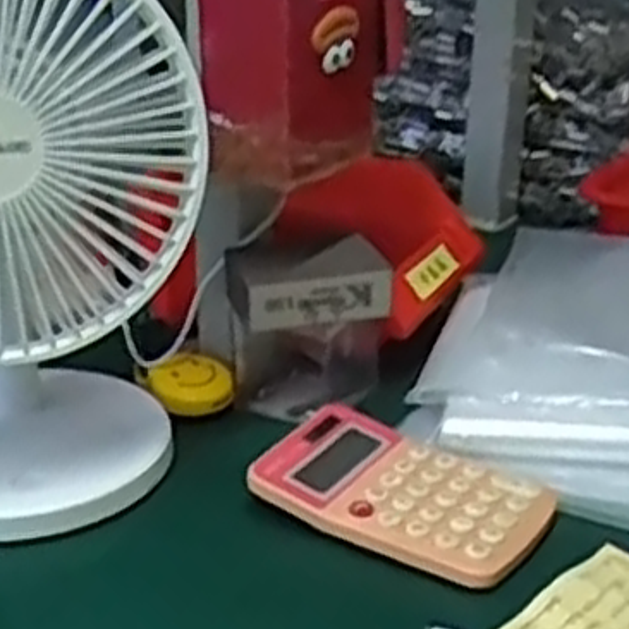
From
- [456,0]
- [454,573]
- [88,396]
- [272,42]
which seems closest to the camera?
[454,573]

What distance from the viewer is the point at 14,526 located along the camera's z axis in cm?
49.0

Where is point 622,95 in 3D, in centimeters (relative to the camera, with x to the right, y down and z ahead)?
(20.0, -14.2, 82.1)

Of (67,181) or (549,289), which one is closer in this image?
(67,181)

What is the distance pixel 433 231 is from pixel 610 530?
0.795 ft

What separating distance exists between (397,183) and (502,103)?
0.607ft

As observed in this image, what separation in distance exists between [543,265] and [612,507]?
168 millimetres

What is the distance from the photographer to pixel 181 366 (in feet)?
1.967

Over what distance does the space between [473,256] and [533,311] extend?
0.099 metres

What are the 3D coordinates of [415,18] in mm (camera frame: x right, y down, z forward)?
(69, -207, 872)

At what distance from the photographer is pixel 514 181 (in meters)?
0.860

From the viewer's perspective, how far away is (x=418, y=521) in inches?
19.14

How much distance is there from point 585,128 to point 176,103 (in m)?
0.429

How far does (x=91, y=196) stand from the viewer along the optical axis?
504 mm

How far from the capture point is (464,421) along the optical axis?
55.2cm

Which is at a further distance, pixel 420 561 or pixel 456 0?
pixel 456 0

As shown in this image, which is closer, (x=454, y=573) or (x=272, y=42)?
(x=454, y=573)

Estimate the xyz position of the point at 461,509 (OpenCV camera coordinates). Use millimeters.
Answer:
(60, 80, 496)

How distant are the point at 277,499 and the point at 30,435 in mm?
125

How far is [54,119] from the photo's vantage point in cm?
50.5

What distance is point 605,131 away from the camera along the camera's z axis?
83.3cm

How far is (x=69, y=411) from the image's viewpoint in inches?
22.26

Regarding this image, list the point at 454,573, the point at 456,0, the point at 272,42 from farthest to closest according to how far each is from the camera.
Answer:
the point at 456,0
the point at 272,42
the point at 454,573
